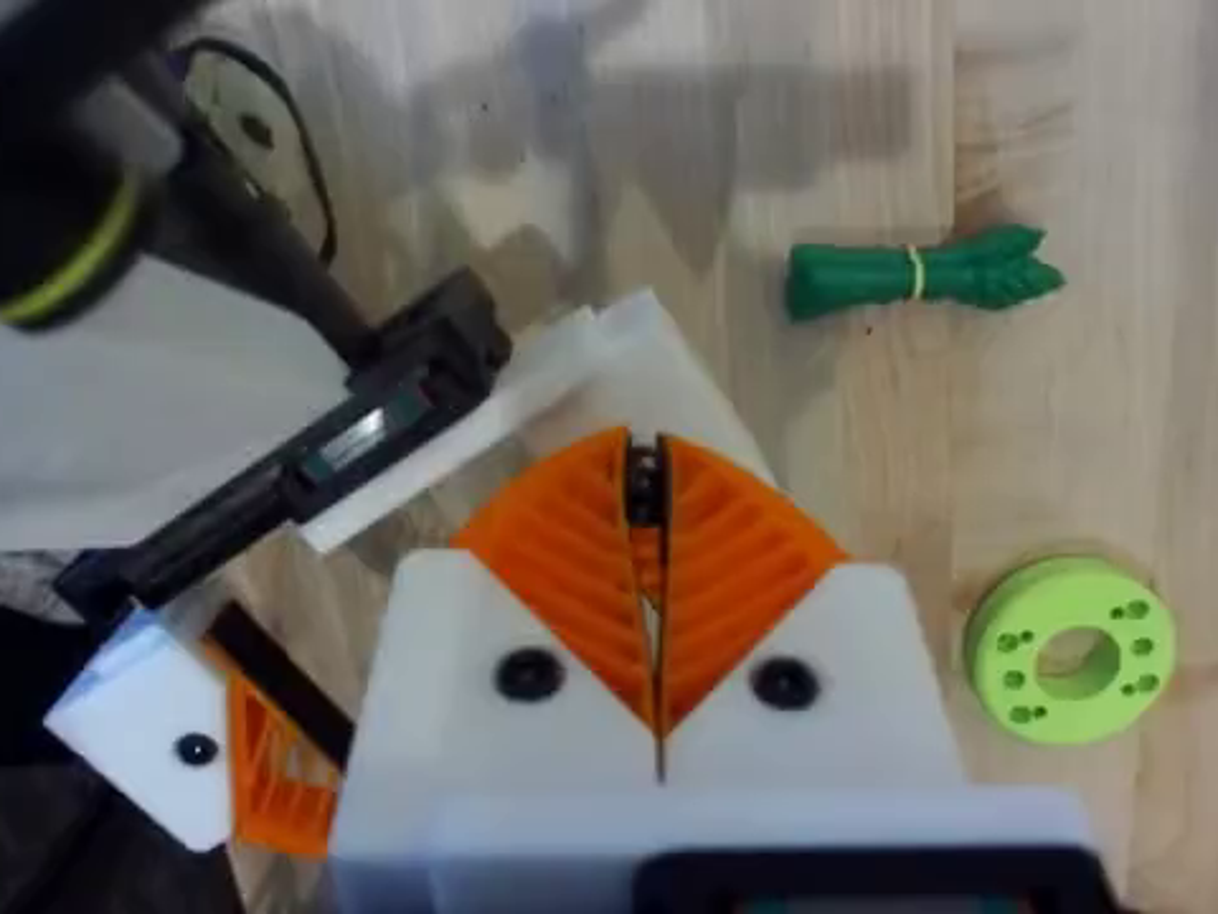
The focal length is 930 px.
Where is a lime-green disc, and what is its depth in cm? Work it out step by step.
Location: (1056, 707)
Edge pixels: (965, 649), (1173, 649)
Span in the image = 1173 - 965 = 208 px
Real span: about 9.0 cm
Depth = focal length * real span / span in the image = 930 * 9.0 / 208 = 40.2 cm
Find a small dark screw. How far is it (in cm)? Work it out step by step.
Location: (526, 671)
Edge pixels: (496, 675), (564, 675)
Span in the image = 564 - 496 = 68 px
Real span: about 1.0 cm
Depth = focal length * real span / span in the image = 930 * 1.0 / 68 = 13.7 cm
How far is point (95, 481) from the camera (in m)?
0.15
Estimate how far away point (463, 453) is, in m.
0.19
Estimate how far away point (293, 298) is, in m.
0.18
